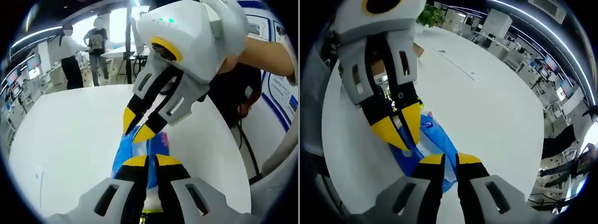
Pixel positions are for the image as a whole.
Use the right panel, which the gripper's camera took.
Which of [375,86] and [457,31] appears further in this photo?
[457,31]

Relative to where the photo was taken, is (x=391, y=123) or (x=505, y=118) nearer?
(x=391, y=123)

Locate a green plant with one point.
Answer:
(431, 16)

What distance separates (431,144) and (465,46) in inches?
30.19

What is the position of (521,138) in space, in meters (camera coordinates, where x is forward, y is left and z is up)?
(0.262, -0.251, -0.098)

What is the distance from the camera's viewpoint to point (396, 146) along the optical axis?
0.276 ft

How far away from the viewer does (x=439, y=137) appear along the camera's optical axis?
0.138 metres

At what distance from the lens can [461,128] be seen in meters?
0.225

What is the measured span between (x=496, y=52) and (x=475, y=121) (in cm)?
303.4

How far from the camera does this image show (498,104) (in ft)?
1.054

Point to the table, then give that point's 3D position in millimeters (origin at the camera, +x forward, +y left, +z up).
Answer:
(486, 107), at (294, -117, 10)

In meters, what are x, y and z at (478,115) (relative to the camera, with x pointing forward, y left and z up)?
(0.263, -0.082, -0.015)

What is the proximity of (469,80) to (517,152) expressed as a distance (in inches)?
12.03

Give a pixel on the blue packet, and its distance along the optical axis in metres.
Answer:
(435, 137), 0.136 metres

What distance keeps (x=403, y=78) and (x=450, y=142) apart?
10.9 centimetres

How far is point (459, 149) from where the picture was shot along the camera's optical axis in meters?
0.194

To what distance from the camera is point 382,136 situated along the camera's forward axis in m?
0.074

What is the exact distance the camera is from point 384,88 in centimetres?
22.4

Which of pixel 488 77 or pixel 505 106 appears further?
pixel 488 77

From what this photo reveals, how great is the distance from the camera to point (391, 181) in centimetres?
11.8
